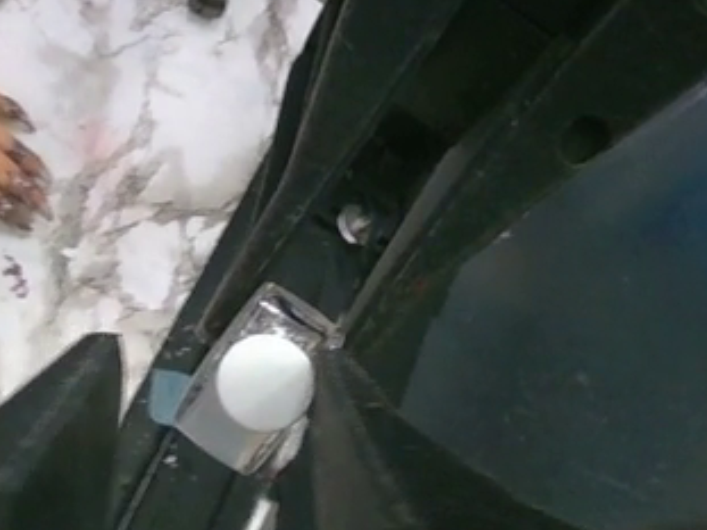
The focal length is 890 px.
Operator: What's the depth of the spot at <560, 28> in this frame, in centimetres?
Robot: 17.9 cm.
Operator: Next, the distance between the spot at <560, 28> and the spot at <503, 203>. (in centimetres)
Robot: 3.8 cm.
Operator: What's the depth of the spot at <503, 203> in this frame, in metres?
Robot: 0.170 m.
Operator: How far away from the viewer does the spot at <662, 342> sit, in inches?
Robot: 27.9 in.
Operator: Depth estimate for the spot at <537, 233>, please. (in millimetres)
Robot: 680 mm.
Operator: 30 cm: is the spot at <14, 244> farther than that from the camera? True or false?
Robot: True.
